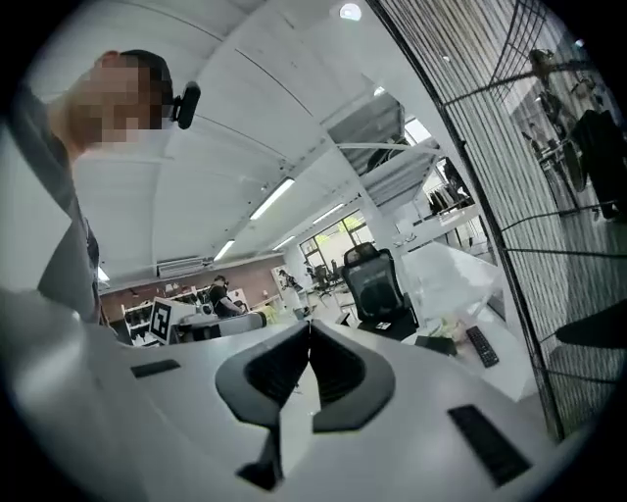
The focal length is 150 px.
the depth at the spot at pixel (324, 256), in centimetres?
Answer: 469.5 centimetres
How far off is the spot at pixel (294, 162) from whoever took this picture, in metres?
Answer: 2.394 metres
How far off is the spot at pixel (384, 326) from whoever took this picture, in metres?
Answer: 1.026 metres
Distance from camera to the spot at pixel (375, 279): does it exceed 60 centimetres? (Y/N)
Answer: Y
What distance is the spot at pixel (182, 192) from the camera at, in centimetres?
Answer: 179.0 centimetres
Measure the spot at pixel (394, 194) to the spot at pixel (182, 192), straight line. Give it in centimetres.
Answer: 295.0 centimetres
